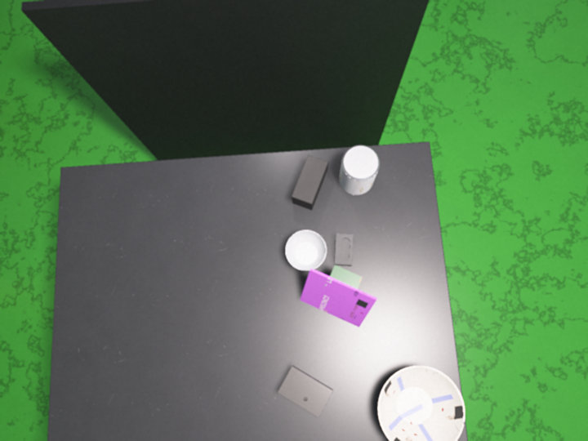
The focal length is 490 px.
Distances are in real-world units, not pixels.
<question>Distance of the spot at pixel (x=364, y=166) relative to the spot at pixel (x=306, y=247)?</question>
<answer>roughly 213 mm</answer>
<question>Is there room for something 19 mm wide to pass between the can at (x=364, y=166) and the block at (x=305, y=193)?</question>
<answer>yes</answer>
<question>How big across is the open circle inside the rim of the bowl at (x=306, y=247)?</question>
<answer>roughly 80 mm</answer>
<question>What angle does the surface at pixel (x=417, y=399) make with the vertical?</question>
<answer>roughly 90°</answer>
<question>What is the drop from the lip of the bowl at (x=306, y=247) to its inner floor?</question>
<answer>roughly 42 mm</answer>
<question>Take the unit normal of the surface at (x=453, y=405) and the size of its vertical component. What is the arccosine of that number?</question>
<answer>roughly 57°</answer>
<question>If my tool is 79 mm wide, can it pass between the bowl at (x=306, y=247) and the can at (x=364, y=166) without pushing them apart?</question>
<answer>yes</answer>
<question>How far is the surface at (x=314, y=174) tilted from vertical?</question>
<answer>roughly 90°</answer>
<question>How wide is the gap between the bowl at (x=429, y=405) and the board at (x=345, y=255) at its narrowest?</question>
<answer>roughly 225 mm</answer>
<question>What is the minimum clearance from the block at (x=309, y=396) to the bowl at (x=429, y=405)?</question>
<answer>roughly 93 mm</answer>
